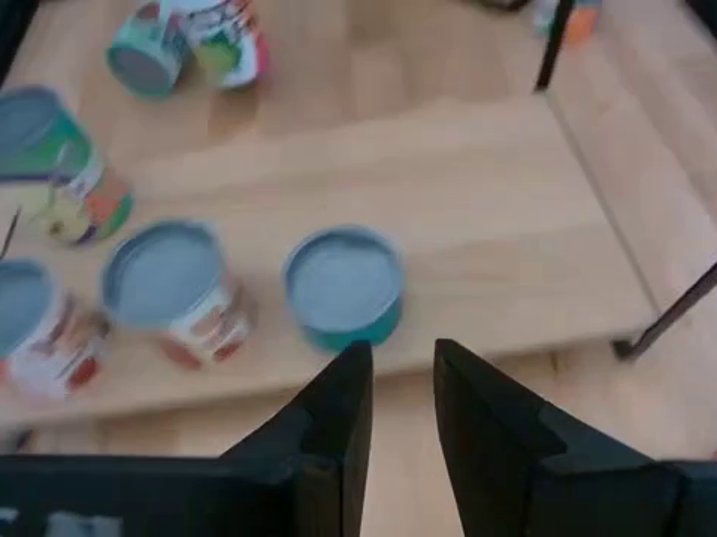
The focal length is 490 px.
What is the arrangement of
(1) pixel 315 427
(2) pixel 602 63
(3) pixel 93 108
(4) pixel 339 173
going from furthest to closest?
(3) pixel 93 108 → (2) pixel 602 63 → (4) pixel 339 173 → (1) pixel 315 427

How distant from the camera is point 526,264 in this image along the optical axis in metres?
0.285

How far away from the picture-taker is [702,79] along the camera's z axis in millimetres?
420

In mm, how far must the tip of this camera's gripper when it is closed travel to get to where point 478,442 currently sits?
36

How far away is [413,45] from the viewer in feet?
1.595

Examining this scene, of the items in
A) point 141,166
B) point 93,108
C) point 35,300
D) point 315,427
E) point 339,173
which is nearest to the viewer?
point 315,427

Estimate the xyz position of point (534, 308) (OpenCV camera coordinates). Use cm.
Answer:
(9.8, 2.2, 27.0)

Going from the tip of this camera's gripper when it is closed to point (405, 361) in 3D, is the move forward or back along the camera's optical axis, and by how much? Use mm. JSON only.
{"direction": "forward", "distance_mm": 151}

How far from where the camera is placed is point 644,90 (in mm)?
421

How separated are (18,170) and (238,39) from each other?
24.0cm

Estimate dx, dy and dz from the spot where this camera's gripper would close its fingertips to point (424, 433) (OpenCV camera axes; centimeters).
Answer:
(3.0, 7.7, 17.5)

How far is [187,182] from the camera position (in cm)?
35.3

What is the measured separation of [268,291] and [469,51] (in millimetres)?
332

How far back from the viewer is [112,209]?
325 mm

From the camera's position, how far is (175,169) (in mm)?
363

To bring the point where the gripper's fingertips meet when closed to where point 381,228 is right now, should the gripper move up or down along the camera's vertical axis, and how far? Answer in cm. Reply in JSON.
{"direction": "up", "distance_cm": 4.6}

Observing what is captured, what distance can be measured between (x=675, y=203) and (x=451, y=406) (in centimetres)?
35.0

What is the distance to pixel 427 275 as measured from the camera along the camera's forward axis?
0.946 feet

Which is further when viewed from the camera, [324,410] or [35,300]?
[35,300]

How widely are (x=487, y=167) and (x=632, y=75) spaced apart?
0.704ft

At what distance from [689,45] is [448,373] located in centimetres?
51.1

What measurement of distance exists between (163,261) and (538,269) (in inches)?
8.25

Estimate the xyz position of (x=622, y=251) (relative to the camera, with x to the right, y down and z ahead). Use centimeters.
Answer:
(15.5, -1.0, 28.4)

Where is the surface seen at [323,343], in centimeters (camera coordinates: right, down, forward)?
(-1.9, 4.0, 25.8)

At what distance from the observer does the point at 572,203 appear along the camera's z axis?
0.306 metres

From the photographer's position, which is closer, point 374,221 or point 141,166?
point 374,221

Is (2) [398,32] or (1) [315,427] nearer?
(1) [315,427]
